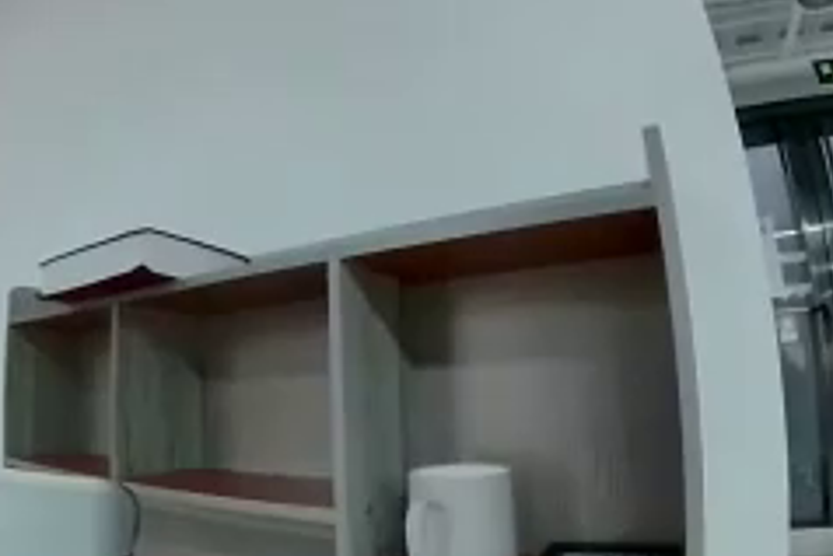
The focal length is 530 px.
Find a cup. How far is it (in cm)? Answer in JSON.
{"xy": [460, 519], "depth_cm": 36.0}
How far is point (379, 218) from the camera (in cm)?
55.7
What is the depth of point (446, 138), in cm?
53.3
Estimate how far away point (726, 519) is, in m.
0.37
